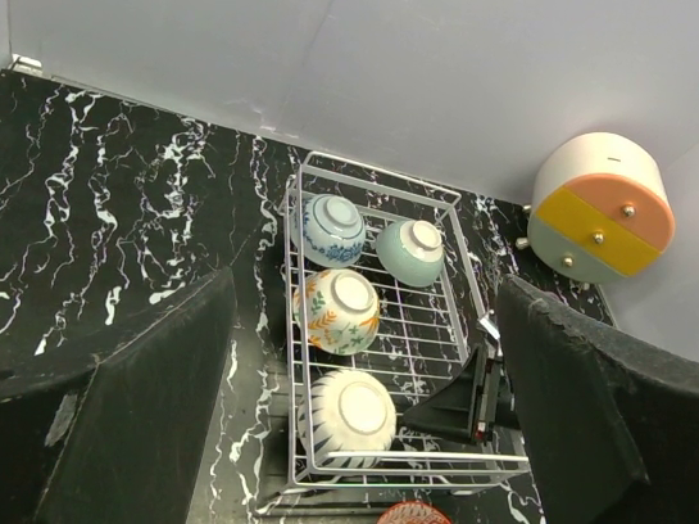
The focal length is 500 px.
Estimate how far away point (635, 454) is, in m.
0.071
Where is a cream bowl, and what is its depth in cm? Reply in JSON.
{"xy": [341, 299], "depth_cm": 60.1}
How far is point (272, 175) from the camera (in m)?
0.821
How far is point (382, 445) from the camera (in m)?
0.517
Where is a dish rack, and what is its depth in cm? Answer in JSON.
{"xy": [418, 349], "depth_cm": 73.4}
